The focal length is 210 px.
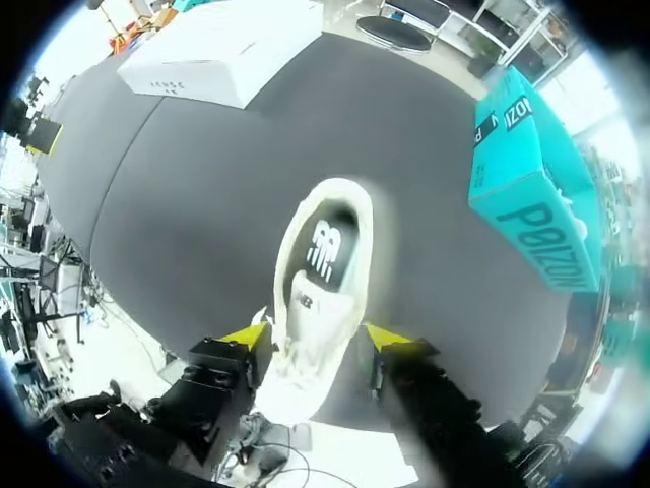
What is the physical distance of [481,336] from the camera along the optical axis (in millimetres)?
258

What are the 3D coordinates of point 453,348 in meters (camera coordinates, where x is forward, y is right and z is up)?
(0.256, 0.208, -0.157)

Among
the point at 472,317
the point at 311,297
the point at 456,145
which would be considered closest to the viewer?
the point at 311,297

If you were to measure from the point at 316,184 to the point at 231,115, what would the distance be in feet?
0.62

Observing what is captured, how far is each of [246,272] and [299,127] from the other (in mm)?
215

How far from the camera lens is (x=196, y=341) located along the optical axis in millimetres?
245

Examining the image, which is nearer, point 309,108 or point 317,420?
point 317,420

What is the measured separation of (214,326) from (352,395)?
21.3 cm

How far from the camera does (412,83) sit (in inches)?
11.66

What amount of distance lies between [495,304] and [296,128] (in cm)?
42.9

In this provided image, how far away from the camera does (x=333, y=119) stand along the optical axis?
11.00 inches

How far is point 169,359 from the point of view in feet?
3.01

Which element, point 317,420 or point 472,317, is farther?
point 472,317

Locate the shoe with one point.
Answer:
(325, 255)

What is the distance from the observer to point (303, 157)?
0.27 meters

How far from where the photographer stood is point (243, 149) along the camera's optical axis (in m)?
0.27

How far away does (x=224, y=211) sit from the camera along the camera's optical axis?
0.859 ft

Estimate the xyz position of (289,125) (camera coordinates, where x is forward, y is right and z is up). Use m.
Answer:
(0.276, -0.042, 0.176)
